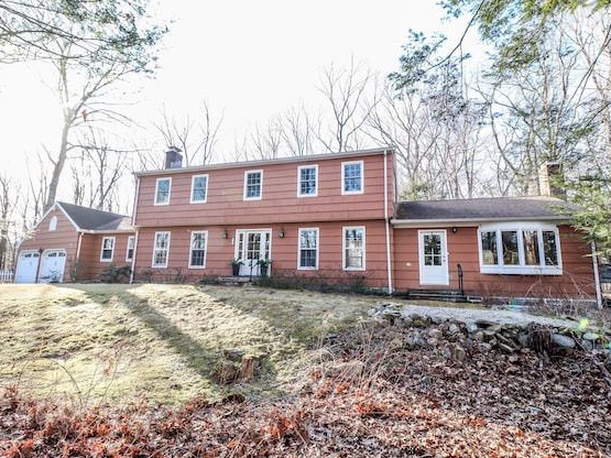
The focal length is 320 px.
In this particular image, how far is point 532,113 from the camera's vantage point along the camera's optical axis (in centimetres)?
1612

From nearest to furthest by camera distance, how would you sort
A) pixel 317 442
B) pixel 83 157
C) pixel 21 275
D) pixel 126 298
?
pixel 317 442, pixel 126 298, pixel 21 275, pixel 83 157

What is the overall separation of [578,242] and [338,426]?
1017cm

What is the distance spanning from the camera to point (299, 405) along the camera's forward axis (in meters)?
3.61

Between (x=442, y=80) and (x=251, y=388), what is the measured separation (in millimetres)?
5548

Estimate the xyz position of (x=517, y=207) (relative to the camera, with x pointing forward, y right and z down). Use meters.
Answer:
(10.70, 7.12, -0.72)

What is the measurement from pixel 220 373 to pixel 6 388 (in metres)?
2.35

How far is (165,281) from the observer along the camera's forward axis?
12.9 meters

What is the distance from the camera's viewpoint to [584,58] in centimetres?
1337

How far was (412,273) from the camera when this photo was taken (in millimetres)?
10782

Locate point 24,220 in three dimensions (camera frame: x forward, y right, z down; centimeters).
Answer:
(867, -764, -22)

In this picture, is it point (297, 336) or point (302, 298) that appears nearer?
point (297, 336)

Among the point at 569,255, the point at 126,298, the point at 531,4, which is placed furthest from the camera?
the point at 569,255

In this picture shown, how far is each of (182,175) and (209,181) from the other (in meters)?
1.41

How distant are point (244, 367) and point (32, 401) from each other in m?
2.36

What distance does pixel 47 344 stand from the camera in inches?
207

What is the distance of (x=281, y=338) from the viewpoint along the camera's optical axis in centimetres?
554

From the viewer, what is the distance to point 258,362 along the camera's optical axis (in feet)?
15.6

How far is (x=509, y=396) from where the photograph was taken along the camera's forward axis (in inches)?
161

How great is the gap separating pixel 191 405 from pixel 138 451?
84cm

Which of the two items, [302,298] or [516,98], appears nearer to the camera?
[302,298]

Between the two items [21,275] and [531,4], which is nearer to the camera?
[531,4]

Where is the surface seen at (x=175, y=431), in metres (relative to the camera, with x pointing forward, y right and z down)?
(3.08, -1.25, 1.95)
